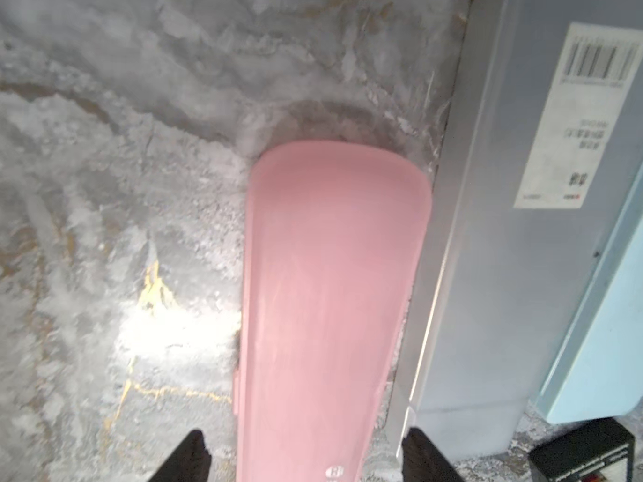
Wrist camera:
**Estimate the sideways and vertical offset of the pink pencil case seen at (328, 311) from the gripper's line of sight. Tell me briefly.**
Shift 0.3 inches to the right and 0.6 inches up.

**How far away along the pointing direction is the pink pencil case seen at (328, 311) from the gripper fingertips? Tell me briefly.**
About 2.0 inches along the axis.

